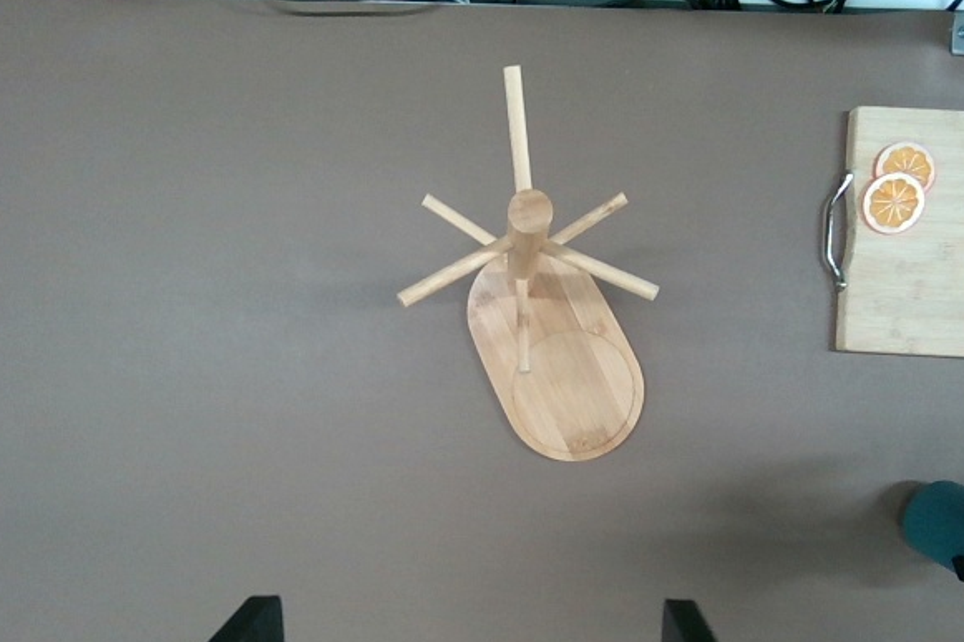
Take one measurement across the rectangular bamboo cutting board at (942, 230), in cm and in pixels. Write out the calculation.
Actual size ≈ 23.6 cm
Edges: (936, 354), (948, 112)
Apparent size = √((948 - 936)² + (354 - 112)²) = 242 px
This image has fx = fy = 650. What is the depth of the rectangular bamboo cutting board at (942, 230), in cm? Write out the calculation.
Depth = focal length · actual size / apparent size = 650 · 23.6 / 242 = 63.4 cm
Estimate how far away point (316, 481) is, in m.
0.635
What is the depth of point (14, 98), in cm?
61.8
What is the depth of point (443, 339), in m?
0.633
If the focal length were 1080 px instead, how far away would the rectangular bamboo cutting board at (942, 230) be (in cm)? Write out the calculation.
Depth = focal length · actual size / apparent size = 1080 · 23.6 / 242 = 105.3 cm
